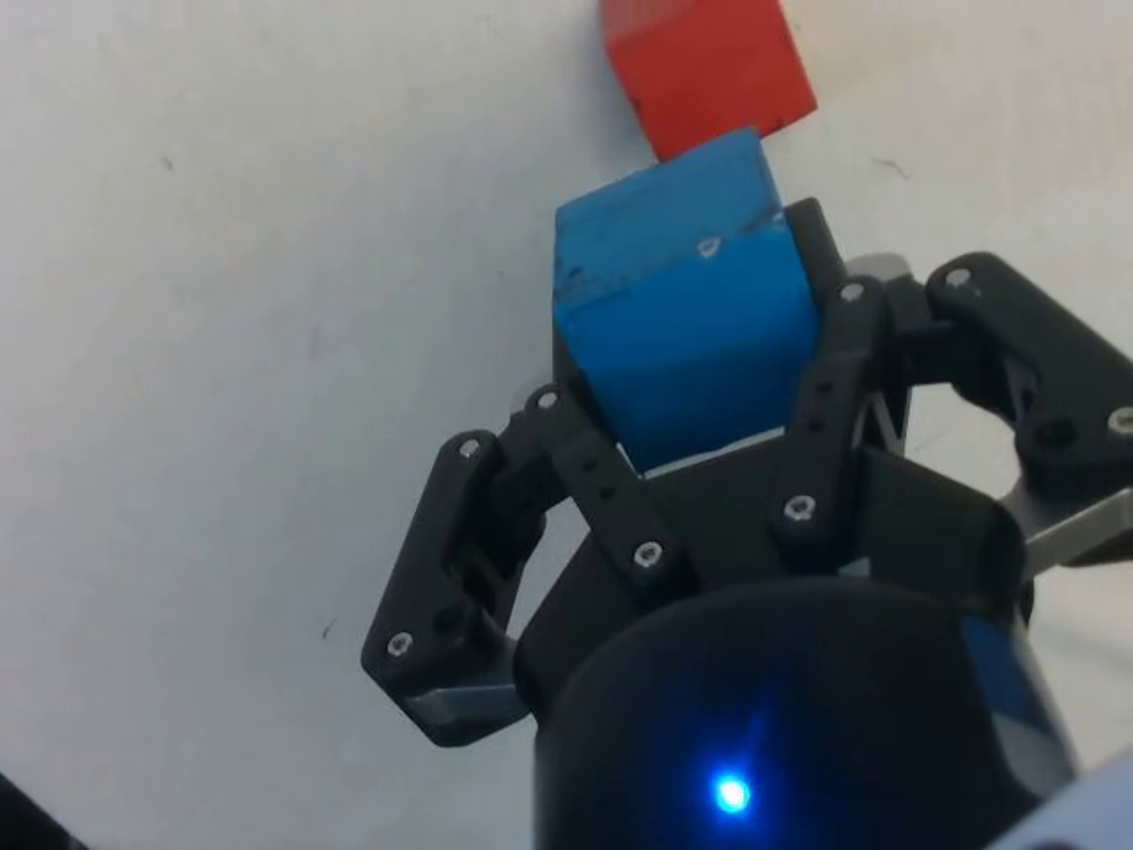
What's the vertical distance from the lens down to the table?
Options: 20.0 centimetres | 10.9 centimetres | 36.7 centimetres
36.7 centimetres
